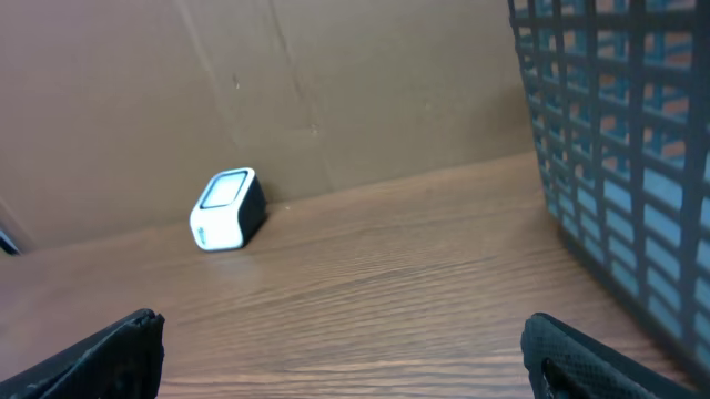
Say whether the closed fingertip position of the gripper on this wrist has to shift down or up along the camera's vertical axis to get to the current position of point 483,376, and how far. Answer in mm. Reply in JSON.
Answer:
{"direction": "down", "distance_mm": 100}

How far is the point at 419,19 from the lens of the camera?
518mm

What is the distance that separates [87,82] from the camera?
25.24 inches

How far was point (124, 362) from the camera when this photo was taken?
79 millimetres

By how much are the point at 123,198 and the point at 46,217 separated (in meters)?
0.232

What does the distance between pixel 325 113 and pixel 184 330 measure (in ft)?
1.250

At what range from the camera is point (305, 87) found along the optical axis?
586 millimetres

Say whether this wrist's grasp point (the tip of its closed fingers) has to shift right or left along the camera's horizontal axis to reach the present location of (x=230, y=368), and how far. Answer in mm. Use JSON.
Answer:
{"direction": "left", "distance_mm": 118}

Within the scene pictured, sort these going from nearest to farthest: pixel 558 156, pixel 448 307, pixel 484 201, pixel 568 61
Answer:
pixel 568 61, pixel 558 156, pixel 448 307, pixel 484 201

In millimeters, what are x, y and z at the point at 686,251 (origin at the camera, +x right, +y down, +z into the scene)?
(168, 27, 179)

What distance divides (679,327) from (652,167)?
101 mm

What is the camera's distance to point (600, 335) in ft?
0.897

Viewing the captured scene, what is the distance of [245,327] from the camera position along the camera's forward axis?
0.395 meters

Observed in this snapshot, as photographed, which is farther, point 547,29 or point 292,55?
point 292,55

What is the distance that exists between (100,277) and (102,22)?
1.396ft

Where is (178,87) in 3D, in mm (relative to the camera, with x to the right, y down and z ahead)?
(-300, -192, 618)

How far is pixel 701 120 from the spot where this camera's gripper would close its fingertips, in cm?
16.5

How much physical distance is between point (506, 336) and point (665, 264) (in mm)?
131

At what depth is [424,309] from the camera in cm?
34.7

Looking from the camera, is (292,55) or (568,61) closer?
(568,61)

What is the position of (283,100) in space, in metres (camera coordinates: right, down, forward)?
(-0.114, -0.164, 0.601)

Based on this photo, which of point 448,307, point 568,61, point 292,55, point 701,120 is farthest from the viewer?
point 292,55

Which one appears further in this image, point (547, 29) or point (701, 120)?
point (547, 29)

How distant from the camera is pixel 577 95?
0.233 m

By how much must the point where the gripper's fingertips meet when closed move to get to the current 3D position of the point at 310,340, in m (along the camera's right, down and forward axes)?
(-0.041, 0.105, 0.256)

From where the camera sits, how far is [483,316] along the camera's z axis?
1.050 feet
